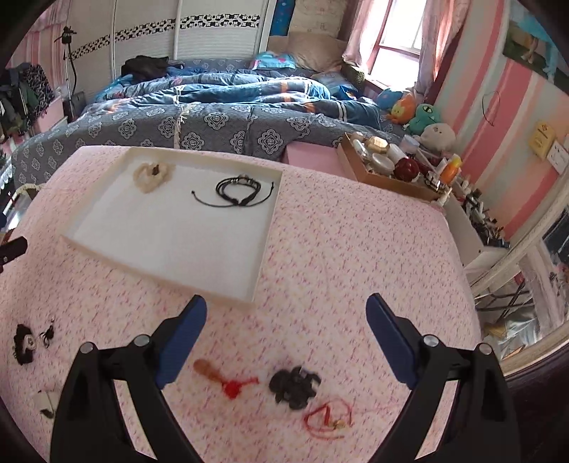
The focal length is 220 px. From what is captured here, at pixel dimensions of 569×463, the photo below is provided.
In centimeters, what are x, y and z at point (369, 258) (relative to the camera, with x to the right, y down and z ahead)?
(13.4, 3.9, 33.2)

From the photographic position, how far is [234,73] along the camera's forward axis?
3.886 feet

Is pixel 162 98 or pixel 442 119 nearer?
pixel 442 119

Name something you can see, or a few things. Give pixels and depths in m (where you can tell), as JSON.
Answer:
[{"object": "red tassel charm", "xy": [223, 381], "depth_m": 0.188}, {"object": "black cord bracelet", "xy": [236, 190]}, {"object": "white tray", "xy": [160, 274], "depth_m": 0.247}]

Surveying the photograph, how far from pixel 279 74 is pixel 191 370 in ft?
7.140

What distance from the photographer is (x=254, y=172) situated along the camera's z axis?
374 mm

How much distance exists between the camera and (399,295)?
11.63 inches

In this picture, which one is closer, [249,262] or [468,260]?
[249,262]

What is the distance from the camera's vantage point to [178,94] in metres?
1.049

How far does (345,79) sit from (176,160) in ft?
6.502

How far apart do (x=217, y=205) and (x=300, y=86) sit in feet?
3.870

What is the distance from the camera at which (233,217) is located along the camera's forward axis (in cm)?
32.6

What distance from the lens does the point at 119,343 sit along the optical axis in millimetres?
178

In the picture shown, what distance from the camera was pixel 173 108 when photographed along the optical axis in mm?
633

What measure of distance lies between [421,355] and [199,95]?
1.429 meters

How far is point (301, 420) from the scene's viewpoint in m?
0.173

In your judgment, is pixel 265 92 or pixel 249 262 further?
pixel 265 92

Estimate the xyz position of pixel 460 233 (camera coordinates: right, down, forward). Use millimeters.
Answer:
(525, -2, 501)
